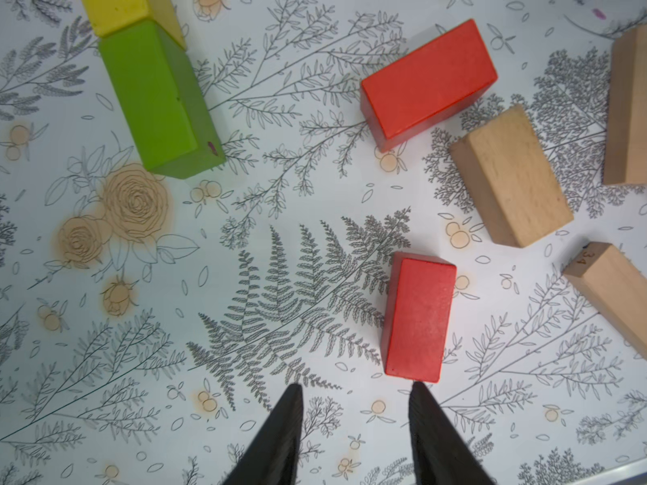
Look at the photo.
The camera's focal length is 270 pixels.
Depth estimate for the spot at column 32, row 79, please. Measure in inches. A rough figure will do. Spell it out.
Seven inches.
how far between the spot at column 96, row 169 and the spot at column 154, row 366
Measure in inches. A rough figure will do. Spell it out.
Five inches.
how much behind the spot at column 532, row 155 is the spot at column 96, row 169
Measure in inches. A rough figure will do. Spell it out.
Two inches.
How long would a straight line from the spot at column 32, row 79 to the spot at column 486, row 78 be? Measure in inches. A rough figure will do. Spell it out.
Ten inches.
